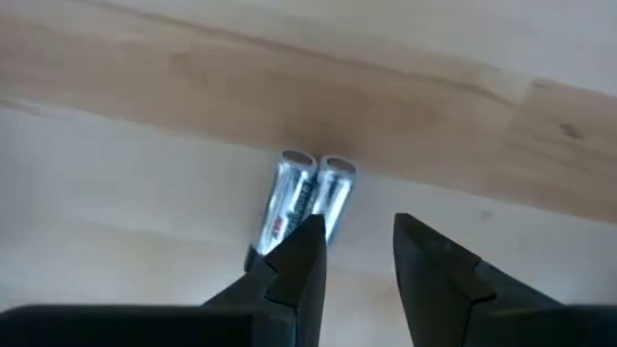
Query: Fingertips to the silver battery near column 338, row 171, what's the distance? In metres, please. No need to be exact. Answer in JSON.
Result: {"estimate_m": 0.02}
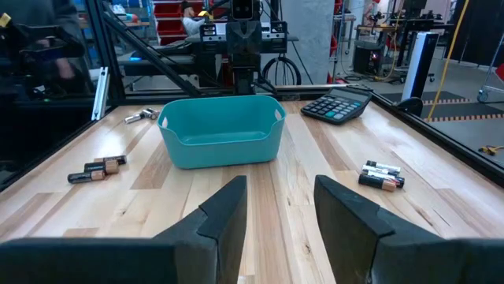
Query: Fingertips to the dark copper-ended battery near column 79, row 177, what's the distance? In metres, please. No need to be exact. Answer in JSON.
Result: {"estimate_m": 0.39}
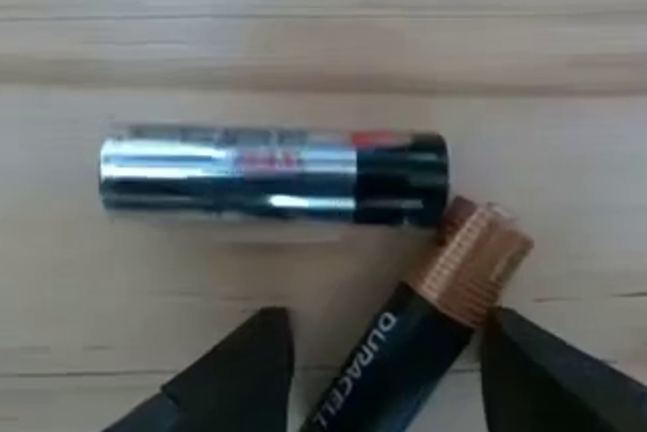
Query: Fingertips to the copper-tipped battery near column 432, row 315, what's the distance? In metres, please. No need to be exact. Answer in JSON.
Result: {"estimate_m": 0.02}
